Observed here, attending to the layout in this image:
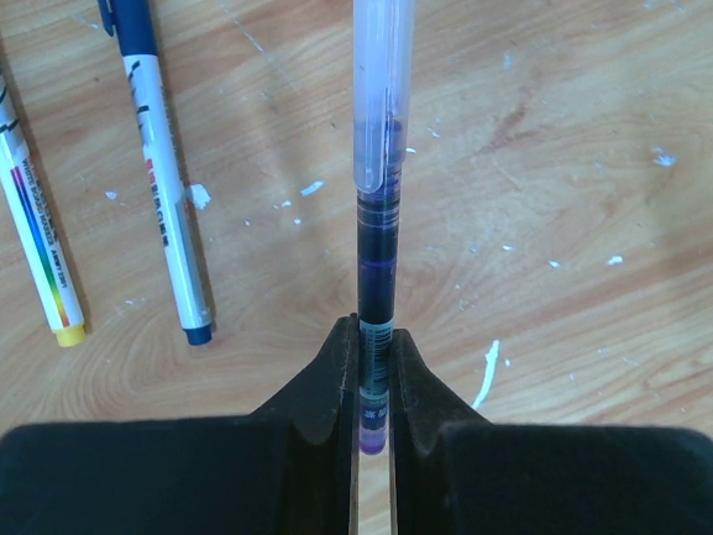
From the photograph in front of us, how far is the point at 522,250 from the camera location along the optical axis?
18.8 cm

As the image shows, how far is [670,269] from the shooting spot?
0.195 meters

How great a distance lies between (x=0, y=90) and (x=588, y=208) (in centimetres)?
20.8

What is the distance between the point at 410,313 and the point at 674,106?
12.7 centimetres

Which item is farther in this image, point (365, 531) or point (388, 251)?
point (365, 531)

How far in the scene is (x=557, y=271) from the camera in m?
0.191

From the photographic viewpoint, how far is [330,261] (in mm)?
184

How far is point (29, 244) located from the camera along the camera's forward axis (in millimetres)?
165

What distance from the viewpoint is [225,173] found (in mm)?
173

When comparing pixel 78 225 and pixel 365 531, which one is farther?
pixel 365 531

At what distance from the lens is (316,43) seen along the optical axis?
16.4cm

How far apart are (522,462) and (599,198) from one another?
7.06 inches

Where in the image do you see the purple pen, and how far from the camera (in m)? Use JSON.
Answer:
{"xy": [377, 237], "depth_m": 0.110}

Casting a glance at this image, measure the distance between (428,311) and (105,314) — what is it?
123 mm

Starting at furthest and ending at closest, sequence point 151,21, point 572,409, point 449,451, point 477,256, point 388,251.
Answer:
point 572,409
point 477,256
point 151,21
point 388,251
point 449,451

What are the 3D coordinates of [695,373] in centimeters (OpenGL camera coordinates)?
(15.3, -4.8, -20.9)

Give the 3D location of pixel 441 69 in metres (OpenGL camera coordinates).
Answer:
(0.030, 0.069, -0.168)

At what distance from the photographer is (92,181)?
171 mm
